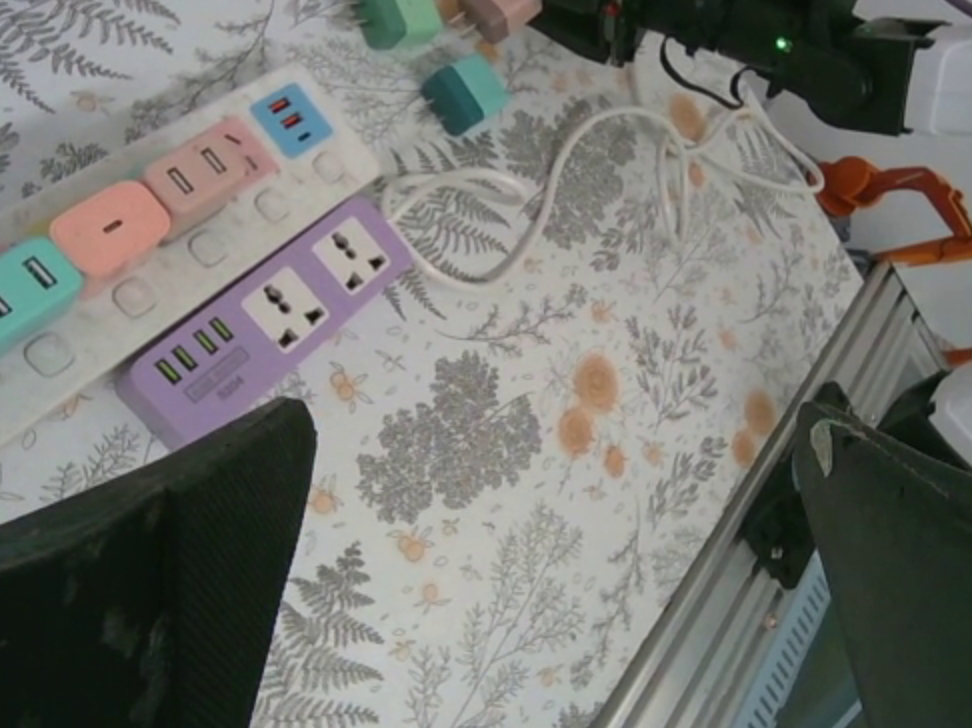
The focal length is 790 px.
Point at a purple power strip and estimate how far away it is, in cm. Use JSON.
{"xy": [273, 337], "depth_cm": 38.4}
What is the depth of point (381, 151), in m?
0.488
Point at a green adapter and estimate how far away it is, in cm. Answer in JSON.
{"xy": [399, 9], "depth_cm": 48.8}
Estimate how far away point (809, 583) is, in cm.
64.1
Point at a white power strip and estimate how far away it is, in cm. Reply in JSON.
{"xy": [123, 293], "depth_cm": 34.5}
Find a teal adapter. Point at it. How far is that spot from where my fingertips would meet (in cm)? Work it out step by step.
Where the fingertips would meet: pixel (551, 416), depth ≈ 14.9 cm
Teal adapter: pixel (467, 93), depth ≈ 50.6 cm
Forward = object depth - fingertip depth = 50.6 - 14.9 = 35.7 cm
Right of the fingertips ≈ -5.1 cm
Down from the fingertips ≈ -16.4 cm
Distance = √(forward² + right² + down²) = √(35.7² + (-5.1)² + (-16.4)²) = 39.6 cm
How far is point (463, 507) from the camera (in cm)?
46.1
